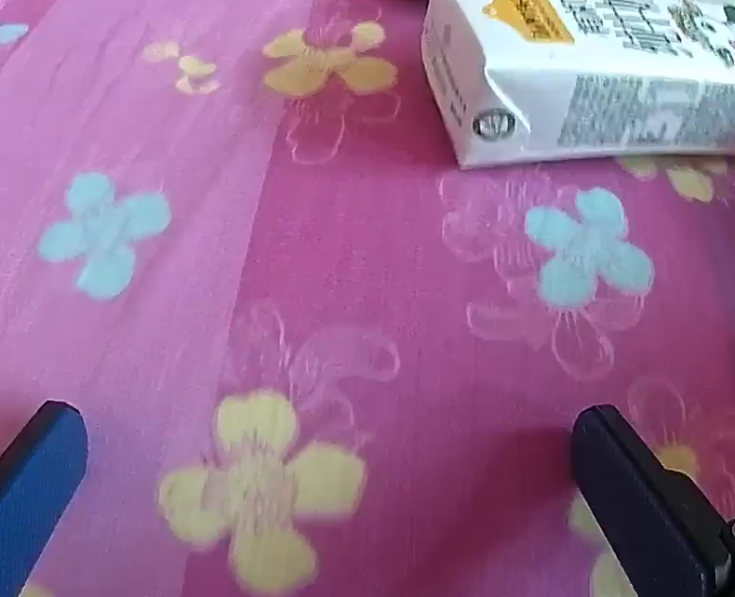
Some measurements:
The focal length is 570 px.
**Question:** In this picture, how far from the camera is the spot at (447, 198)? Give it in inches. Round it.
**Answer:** approximately 6 in

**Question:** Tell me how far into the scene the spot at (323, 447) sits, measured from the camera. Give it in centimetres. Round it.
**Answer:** approximately 11 cm

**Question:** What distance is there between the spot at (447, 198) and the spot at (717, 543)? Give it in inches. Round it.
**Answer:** approximately 4 in

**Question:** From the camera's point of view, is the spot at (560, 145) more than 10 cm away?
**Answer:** yes

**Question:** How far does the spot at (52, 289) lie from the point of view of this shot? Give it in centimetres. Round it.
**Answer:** approximately 13 cm

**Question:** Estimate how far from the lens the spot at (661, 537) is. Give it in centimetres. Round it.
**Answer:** approximately 8 cm

